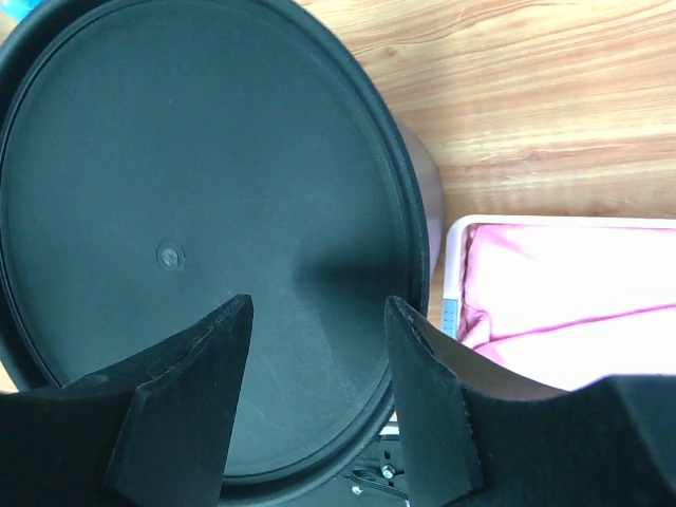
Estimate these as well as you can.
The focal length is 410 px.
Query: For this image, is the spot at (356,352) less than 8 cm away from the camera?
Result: No
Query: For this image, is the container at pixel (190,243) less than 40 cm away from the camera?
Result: Yes
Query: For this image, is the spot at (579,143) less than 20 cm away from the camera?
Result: No
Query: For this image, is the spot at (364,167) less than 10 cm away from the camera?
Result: No
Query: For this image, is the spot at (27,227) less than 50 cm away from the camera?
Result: Yes
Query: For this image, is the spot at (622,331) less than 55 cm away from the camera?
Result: Yes
